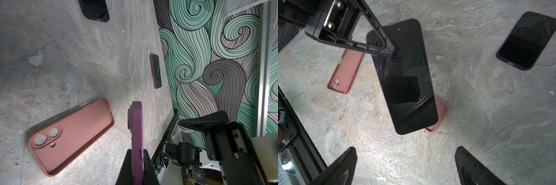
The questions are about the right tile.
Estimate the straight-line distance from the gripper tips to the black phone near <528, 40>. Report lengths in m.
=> 0.382
